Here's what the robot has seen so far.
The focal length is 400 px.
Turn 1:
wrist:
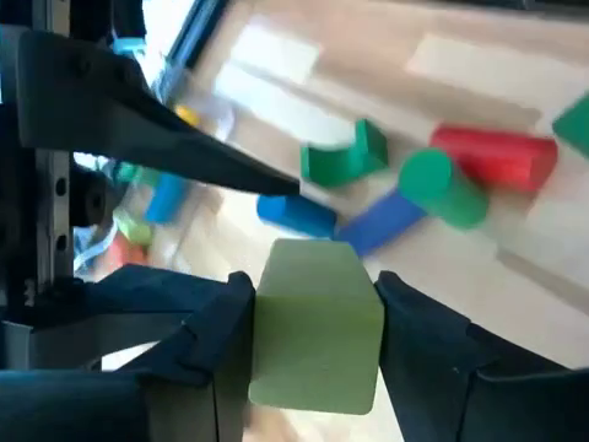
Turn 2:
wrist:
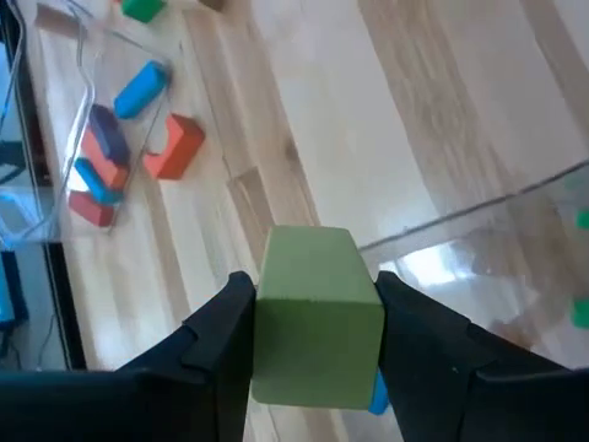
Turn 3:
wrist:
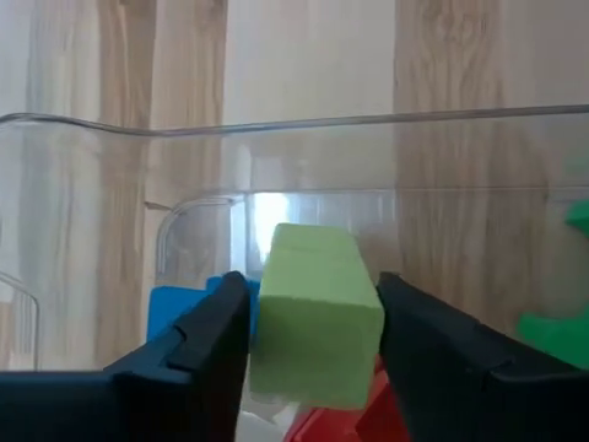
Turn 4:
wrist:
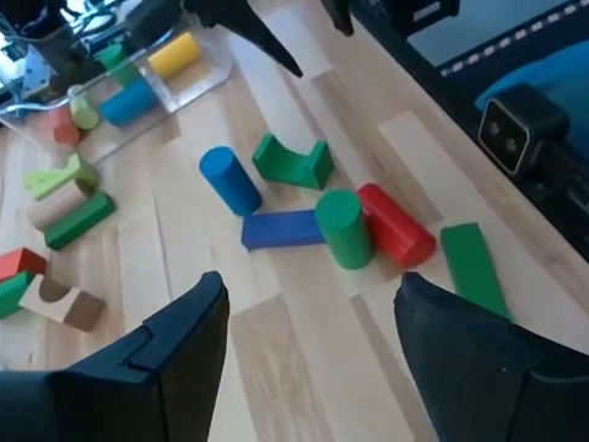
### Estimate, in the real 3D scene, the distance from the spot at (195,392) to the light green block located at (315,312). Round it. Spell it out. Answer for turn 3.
four centimetres

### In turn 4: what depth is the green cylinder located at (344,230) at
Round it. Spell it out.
twenty-four centimetres

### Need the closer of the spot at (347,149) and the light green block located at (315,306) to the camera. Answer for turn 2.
the light green block located at (315,306)

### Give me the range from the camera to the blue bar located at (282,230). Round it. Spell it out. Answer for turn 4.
thirty-one centimetres

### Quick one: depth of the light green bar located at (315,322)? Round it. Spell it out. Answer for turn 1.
nine centimetres

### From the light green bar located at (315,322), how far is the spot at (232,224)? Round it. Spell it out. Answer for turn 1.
thirty-two centimetres

